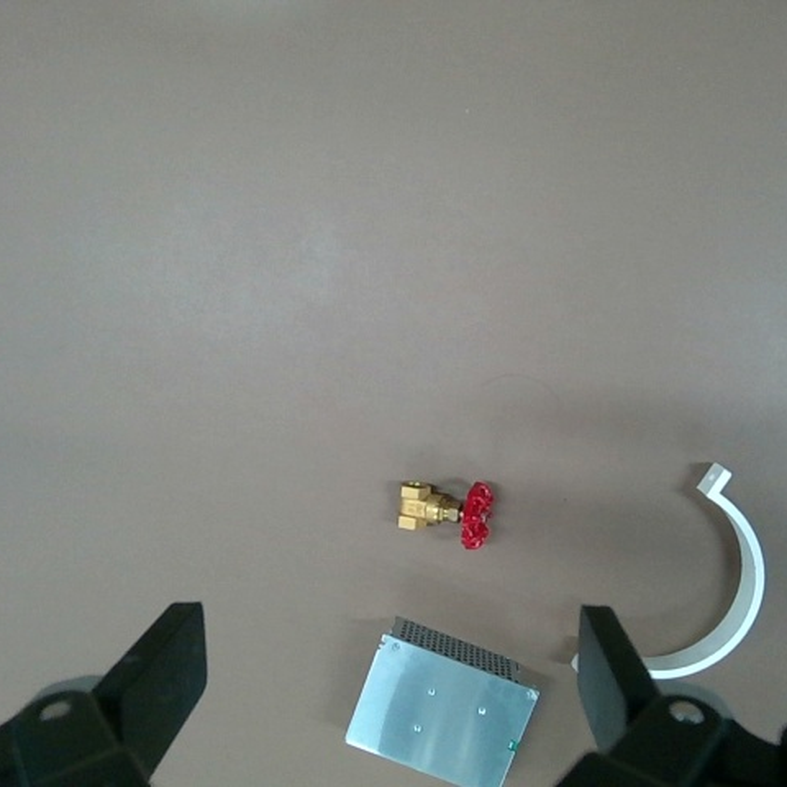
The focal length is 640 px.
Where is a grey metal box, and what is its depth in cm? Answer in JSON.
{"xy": [443, 714], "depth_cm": 49.6}
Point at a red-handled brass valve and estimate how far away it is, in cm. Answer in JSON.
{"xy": [446, 510], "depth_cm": 49.7}
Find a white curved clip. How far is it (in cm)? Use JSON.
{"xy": [751, 592], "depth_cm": 48.9}
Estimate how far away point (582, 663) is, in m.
0.148
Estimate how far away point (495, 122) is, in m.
0.494
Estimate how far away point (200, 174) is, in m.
0.511
